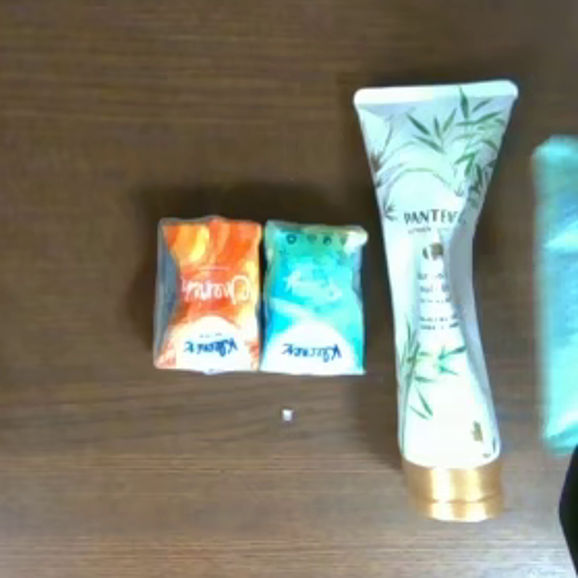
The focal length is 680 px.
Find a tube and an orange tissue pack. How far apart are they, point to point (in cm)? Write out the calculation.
Tube: pixel (434, 125), depth ≈ 32.3 cm
Orange tissue pack: pixel (208, 268), depth ≈ 32.7 cm
Gap across the image ≈ 12.8 cm
Depth gap = 32.7 - 32.3 = 0.4 cm
Total distance = sqrt(gap across the image^2 + depth gap^2) = sqrt(12.8^2 + 0.4^2) = 12.8 cm
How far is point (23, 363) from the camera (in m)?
0.356
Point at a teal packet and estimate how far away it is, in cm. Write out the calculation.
Location: (313, 253)
Edges: (312, 374), (315, 227)
Size in the image = sqrt((315 - 312)^2 + (374 - 227)^2) = 147 px
True size ≈ 7.2 cm
Depth = focal length * true size / size in the image = 680 * 7.2 / 147 = 33.3 cm
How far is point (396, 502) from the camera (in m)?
0.366
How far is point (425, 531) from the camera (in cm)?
36.8
